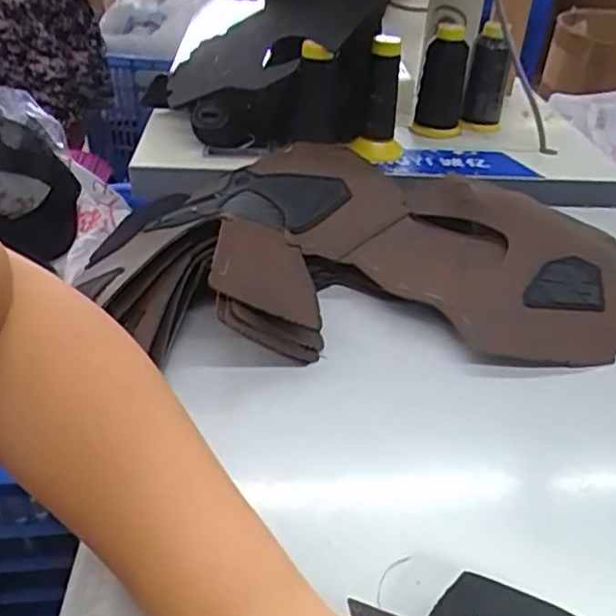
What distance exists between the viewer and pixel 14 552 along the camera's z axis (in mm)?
609

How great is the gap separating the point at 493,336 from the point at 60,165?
0.60 meters

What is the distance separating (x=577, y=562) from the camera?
0.46 meters

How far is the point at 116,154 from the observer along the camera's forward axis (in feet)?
5.41

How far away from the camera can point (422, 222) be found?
56.0 cm

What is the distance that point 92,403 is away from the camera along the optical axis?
296 millimetres

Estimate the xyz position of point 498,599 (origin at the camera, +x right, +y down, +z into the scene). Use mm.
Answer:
(87, 134, 294)

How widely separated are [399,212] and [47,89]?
38.55 inches

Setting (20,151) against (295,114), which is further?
(20,151)

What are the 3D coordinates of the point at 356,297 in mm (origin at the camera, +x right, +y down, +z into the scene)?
(38, -9, 514)

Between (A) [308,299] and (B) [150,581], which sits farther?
(A) [308,299]

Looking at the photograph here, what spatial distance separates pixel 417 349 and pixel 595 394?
0.13 metres

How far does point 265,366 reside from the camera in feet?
1.48

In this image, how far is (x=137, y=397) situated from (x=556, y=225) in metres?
0.42

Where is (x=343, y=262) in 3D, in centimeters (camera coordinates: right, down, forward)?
(2.8, -3.6, 52.0)

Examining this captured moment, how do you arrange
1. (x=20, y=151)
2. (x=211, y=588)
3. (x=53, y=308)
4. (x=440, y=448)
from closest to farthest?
(x=211, y=588), (x=53, y=308), (x=440, y=448), (x=20, y=151)

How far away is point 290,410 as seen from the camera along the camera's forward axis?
0.46 meters

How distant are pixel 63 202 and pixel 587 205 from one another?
59.6cm

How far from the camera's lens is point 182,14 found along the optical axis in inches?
64.04

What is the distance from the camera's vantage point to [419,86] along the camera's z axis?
0.81m

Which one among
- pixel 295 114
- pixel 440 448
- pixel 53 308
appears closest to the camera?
pixel 53 308

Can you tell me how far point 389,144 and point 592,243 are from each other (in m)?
0.24

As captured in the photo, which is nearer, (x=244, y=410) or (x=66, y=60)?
(x=244, y=410)
